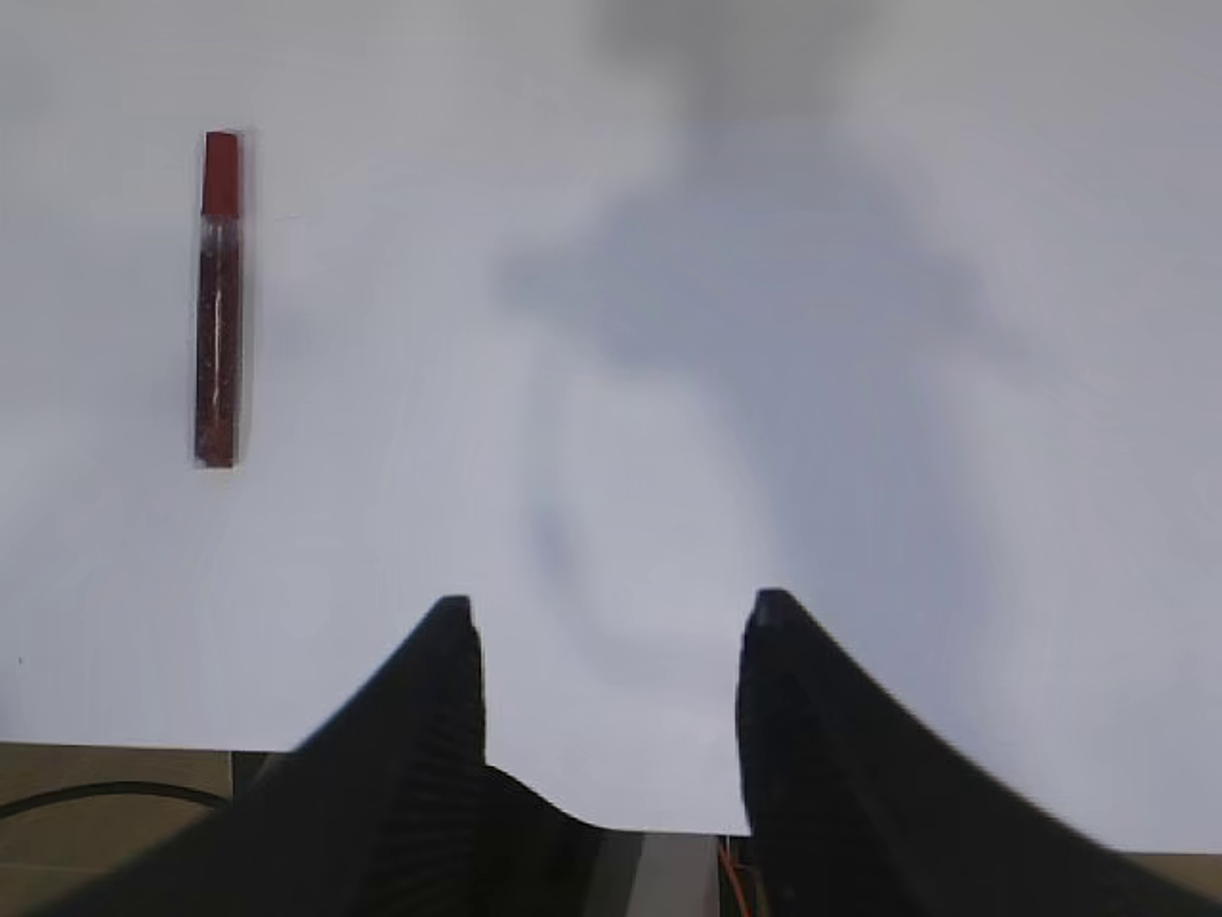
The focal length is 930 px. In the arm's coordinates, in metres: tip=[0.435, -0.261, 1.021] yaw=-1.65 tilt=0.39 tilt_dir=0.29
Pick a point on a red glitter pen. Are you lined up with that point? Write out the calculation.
Red glitter pen: at (218, 333)
Spot straight below the gripper: (684, 451)
Offset right in the picture ~ -0.179 m
Offset up in the picture ~ 0.044 m
Picture right, in the arm's axes = (cos(yaw), sin(yaw)) = (cos(-1.65), sin(-1.65)) = (-0.079, -0.997)
Picture up, in the arm's axes = (-sin(yaw), cos(yaw)) = (0.997, -0.079)
Move = offset right * picture right + offset up * picture up = -0.179 * (-0.079, -0.997) + 0.044 * (0.997, -0.079) = (0.058, 0.175) m
Target = tip + move = (0.435, -0.261) + (0.058, 0.175) = (0.493, -0.086) m
Distance to move = sqrt(0.058**2 + 0.175**2) = 0.184 m
Lined up (within 0.02 m)? 0.184 >= 0.02, so no
